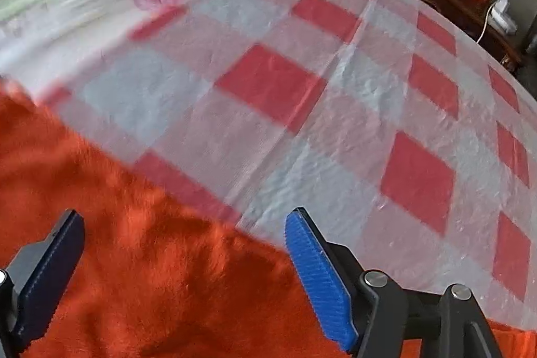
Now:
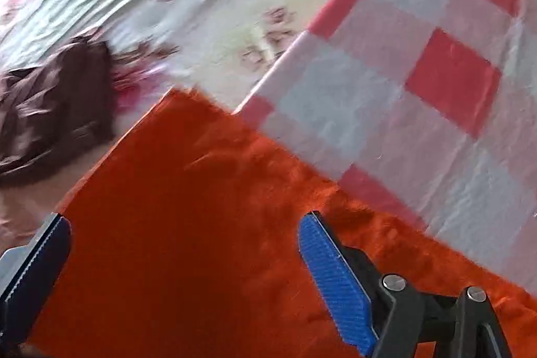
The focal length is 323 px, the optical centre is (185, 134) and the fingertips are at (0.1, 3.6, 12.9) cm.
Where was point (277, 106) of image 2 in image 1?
[76, 92]
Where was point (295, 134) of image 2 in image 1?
[91, 118]
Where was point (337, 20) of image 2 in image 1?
[155, 28]
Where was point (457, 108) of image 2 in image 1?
[274, 106]
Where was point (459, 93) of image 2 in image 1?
[277, 94]
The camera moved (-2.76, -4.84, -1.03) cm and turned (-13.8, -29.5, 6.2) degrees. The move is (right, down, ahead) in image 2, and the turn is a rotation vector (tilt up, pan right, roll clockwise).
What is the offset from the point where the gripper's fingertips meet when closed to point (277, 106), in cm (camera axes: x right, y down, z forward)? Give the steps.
In image 1: (76, 92)
Lens distortion: small
Corrected for the turn = (76, 92) rotated by (13.8, 29.5, -6.2) degrees = (238, 14)
Disparity in y = 14 - 106 = -92 px
Pixels from centre = 14 - 134 = -120 px
Depth = (focal length * move down - pixels from centre * move ahead) / disparity = (323 * (-4.84) - (-120) * (-1.03)) / (-92) = (-1563.32 - 123.6) / (-92) = -1686.92 / (-92) = 18.3 cm
Right of the camera ~ 5.4 cm
Down from the camera ~ -1.6 cm
From the fingertips = (right, down, depth) - fingertips = (5.4, -1.6, 18.3) - (0.1, 3.6, 12.9) = (5.3, -5.2, 5.4) cm
Is that point where the fingertips would close? no
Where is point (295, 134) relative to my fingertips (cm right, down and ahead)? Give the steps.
In image 1: (91, 118)
Lens distortion: small
Corrected for the turn = (91, 118) rotated by (13.8, 29.5, -6.2) degrees = (256, 38)
Disparity in y = 38 - 134 = -96 px
Pixels from centre = 38 - 134 = -96 px
Depth = (focal length * move down - pixels from centre * move ahead) / disparity = (323 * (-4.84) - (-96) * (-1.03)) / (-96) = (-1563.32 - 98.88) / (-96) = -1662.2 / (-96) = 17.3 cm
Right of the camera ~ 6.1 cm
Down from the camera ~ 0.0 cm
From the fingertips = (right, down, depth) - fingertips = (6.1, 0.0, 17.3) - (0.1, 3.6, 12.9) = (6.0, -3.6, 4.4) cm
Is that point where the fingertips would close? no
